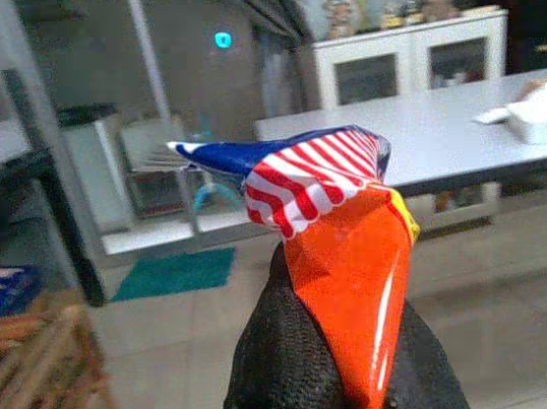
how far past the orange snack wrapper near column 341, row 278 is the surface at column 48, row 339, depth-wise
72.9 cm.
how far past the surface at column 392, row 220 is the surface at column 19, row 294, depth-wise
94.1 cm.
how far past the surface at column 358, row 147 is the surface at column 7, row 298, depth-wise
88.0 cm.
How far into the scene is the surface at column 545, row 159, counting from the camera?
52.3 cm.
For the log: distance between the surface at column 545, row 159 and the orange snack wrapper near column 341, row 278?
57.4 cm.
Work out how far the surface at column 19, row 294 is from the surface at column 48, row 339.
28.3 cm.
